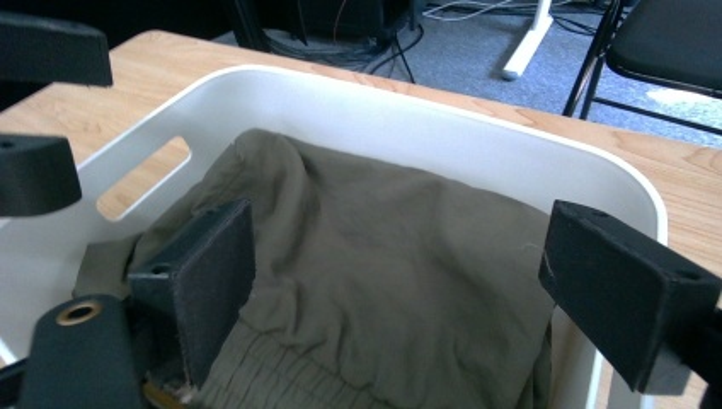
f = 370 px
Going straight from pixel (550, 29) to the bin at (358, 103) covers 1725 mm.
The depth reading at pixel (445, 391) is 159 mm.
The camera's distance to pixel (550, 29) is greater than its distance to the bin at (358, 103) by 1352 mm.
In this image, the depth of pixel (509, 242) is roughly 179 mm.
